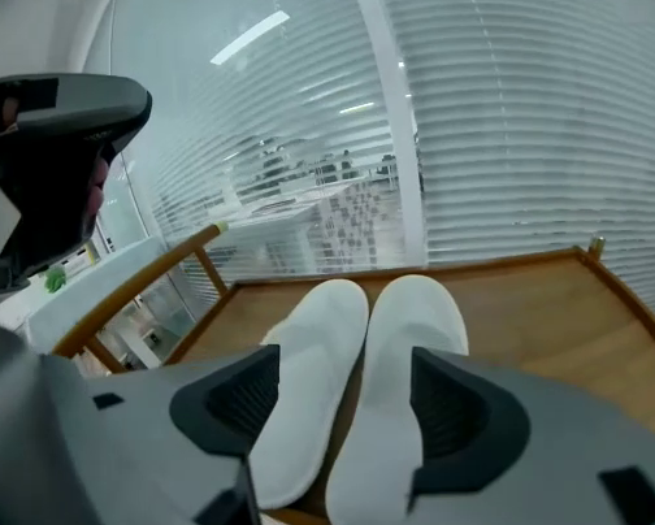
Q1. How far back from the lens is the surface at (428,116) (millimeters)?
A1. The z-distance from the camera to the surface at (428,116) is 230 millimeters.

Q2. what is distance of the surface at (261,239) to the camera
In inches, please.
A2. Along the camera's viewing axis, the surface at (261,239) is 19.9 inches out.

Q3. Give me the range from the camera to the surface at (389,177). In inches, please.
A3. In this image, the depth of the surface at (389,177) is roughly 12.1 inches.

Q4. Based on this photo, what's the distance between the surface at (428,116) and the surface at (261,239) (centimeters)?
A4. A string stretched from the surface at (428,116) to the surface at (261,239) would measure 45.7 centimeters.

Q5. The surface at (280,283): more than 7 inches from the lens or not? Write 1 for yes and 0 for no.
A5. 1

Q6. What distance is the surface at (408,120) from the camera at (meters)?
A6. The range from the camera to the surface at (408,120) is 0.232 meters.

